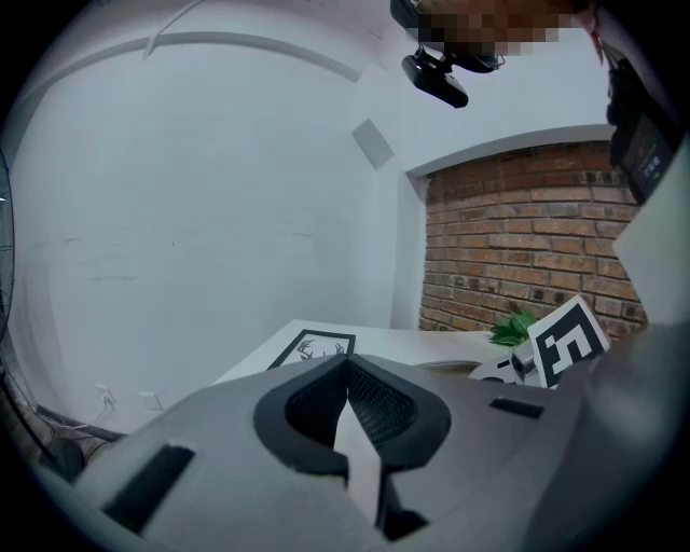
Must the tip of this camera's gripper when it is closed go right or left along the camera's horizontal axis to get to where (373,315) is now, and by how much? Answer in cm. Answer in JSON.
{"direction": "right", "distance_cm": 13.7}

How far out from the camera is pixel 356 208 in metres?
0.738

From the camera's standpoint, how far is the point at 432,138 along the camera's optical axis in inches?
20.79

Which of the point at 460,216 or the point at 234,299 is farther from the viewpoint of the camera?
the point at 460,216

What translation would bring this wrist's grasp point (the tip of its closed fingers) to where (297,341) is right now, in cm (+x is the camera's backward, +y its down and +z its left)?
(-27.2, 11.6, 12.8)

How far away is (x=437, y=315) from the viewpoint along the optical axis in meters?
0.710

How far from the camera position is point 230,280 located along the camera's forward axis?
0.501m

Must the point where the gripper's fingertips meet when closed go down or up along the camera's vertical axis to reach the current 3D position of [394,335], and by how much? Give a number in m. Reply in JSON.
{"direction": "down", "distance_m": 0.129}

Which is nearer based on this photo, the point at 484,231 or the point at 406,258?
the point at 484,231

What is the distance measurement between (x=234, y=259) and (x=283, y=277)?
0.618 ft

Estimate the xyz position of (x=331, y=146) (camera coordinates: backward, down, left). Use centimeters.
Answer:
(-64.2, -59.7, 6.2)

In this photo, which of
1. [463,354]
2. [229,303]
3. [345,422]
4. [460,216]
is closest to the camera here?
[345,422]

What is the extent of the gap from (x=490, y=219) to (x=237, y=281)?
0.987 metres

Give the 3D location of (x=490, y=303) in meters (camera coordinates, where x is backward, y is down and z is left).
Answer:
(-0.507, 0.116, -0.568)

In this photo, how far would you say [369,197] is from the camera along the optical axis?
76.9 centimetres

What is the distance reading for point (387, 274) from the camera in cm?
73.6

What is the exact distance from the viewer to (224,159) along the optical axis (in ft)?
1.440

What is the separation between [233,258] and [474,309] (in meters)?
0.950

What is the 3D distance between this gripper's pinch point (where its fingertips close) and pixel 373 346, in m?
0.321

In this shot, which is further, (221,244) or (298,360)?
(221,244)

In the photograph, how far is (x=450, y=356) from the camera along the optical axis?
33.3 centimetres

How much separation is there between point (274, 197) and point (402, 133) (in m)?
0.716

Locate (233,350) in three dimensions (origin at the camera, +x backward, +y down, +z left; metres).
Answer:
(-0.514, 0.294, 0.424)

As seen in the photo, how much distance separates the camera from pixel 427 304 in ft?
2.495

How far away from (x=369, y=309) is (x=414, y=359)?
49.5 cm

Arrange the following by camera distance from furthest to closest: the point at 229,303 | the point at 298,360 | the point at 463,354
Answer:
the point at 229,303, the point at 463,354, the point at 298,360

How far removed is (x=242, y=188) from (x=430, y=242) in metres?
0.853
